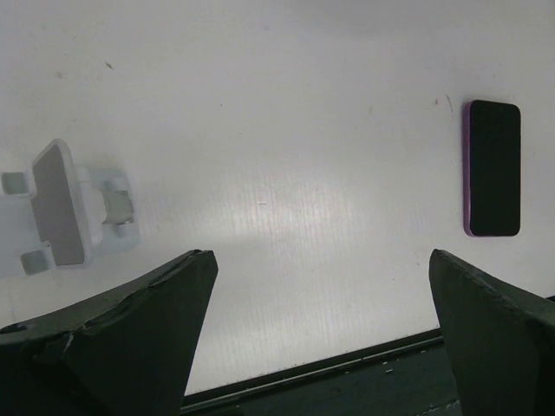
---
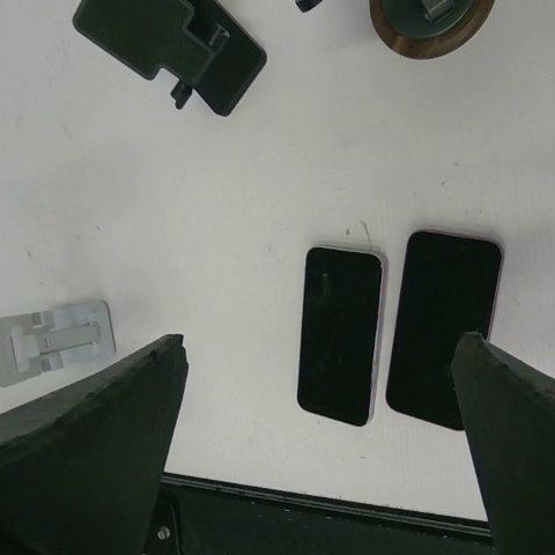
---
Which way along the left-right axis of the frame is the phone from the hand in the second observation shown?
right
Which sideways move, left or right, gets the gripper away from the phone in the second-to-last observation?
left
